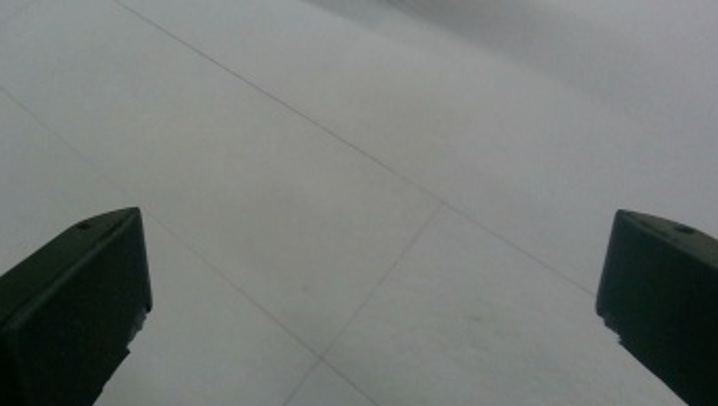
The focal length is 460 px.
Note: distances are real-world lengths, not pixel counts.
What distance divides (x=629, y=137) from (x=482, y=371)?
14.5 centimetres

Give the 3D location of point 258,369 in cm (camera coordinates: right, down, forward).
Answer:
(-4.2, 6.9, 18.6)

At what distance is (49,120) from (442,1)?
246 millimetres

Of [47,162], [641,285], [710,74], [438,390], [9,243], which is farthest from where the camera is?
[710,74]

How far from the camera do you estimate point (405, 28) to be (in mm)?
278

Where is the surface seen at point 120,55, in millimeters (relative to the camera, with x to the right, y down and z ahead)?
(-147, -91, 270)

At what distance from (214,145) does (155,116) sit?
0.137ft

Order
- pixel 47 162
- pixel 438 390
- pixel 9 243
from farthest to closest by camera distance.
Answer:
pixel 47 162
pixel 9 243
pixel 438 390

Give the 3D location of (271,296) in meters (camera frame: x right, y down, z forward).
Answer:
(-0.039, 0.041, 0.200)

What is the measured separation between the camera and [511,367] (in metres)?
0.188

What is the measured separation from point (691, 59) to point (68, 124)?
35.3 cm

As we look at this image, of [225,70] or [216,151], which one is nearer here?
[216,151]

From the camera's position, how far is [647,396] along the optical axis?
184 millimetres

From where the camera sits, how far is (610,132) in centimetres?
24.2

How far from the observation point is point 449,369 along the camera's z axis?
0.187 metres

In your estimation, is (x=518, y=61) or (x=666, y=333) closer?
(x=666, y=333)

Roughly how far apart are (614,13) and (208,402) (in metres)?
0.308

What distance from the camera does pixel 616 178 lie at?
22.9cm

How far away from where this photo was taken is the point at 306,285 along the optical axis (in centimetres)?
20.3

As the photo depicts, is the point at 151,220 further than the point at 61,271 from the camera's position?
Yes

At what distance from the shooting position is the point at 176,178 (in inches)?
9.00

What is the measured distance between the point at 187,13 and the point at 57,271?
0.269 metres

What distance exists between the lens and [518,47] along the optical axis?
0.886ft
